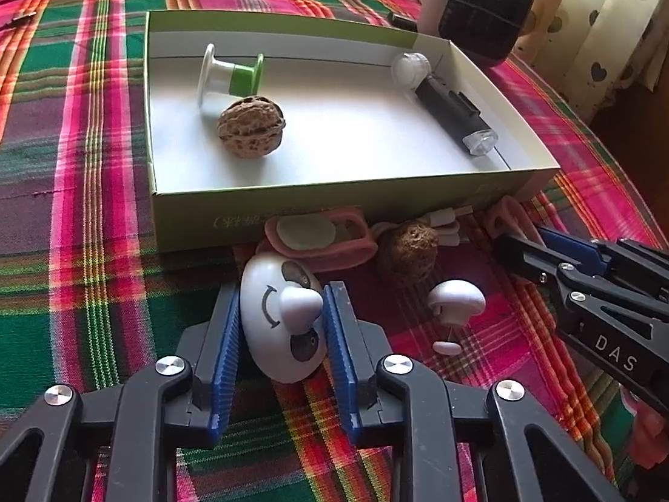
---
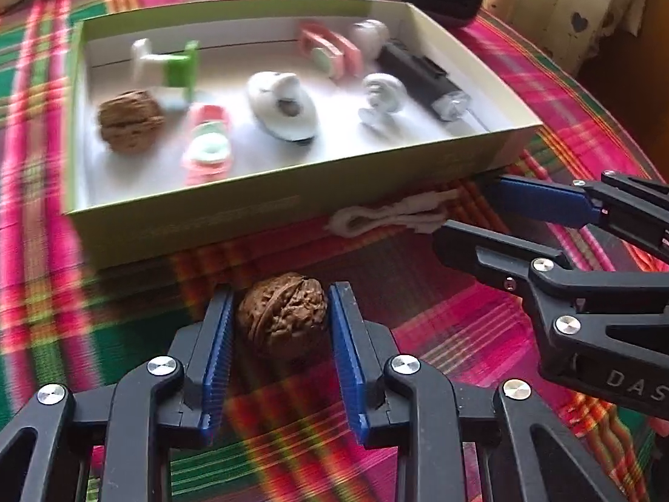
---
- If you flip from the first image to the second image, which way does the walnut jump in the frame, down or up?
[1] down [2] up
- [1] down
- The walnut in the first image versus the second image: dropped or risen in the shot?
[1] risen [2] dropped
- [1] risen
